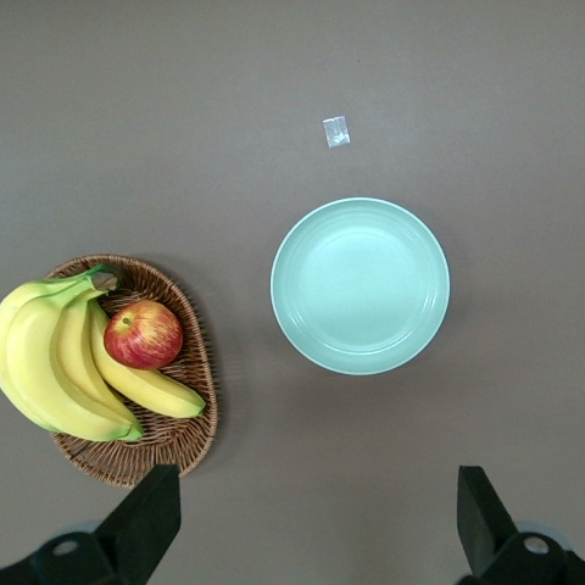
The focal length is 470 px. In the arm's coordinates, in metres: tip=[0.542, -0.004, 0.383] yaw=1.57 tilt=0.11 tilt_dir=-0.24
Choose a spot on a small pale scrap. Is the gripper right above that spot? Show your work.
Small pale scrap: at (336, 131)
Spot straight below the gripper: (349, 287)
Offset right in the image ≈ -0.010 m
Offset up in the image ≈ 0.171 m
Image right, in the arm's axes = (cos(yaw), sin(yaw)) = (cos(1.57), sin(1.57)) = (0.001, 1.000)
Image up, in the arm's axes = (-sin(yaw), cos(yaw)) = (-1.000, 0.001)
Move = offset right × image right + offset up × image up = -0.010 × (0.001, 1.000) + 0.171 × (-1.000, 0.001) = (-0.171, -0.010) m
New position = tip + move = (0.542, -0.004) + (-0.171, -0.010) = (0.371, -0.014) m
Length of the move = √((-0.171)² + (-0.010)²) = 0.171 m
Lined up (within 0.02 m)? 0.171 ≥ 0.02, so no
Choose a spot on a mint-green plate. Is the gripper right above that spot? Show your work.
Mint-green plate: at (361, 273)
Spot straight below the gripper: (349, 287)
Offset right in the image ≈ 0.014 m
Offset up in the image ≈ 0.015 m
Image right, in the arm's axes = (cos(yaw), sin(yaw)) = (cos(1.57), sin(1.57)) = (0.001, 1.000)
Image up, in the arm's axes = (-sin(yaw), cos(yaw)) = (-1.000, 0.001)
Move = offset right × image right + offset up × image up = 0.014 × (0.001, 1.000) + 0.015 × (-1.000, 0.001) = (-0.015, 0.014) m
New position = tip + move = (0.542, -0.004) + (-0.015, 0.014) = (0.527, 0.010) m
Length of the move = √((-0.015)² + 0.014²) = 0.021 m
Lined up (within 0.02 m)? 0.021 ≥ 0.02, so no
